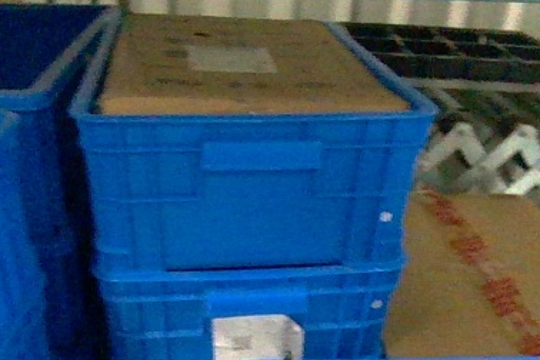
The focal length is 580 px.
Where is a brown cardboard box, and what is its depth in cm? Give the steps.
Position in the image: (176, 66)
Edge pixels: (110, 65), (360, 63)
Size in pixels = √((360 - 110)² + (65 - 63)²) = 250 px
True size ≈ 28.3 cm
Distance = focal length · true size / size in pixels = 580 · 28.3 / 250 = 65.7 cm
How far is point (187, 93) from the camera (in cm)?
55.6
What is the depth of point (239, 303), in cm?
58.4
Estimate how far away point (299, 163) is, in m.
0.519
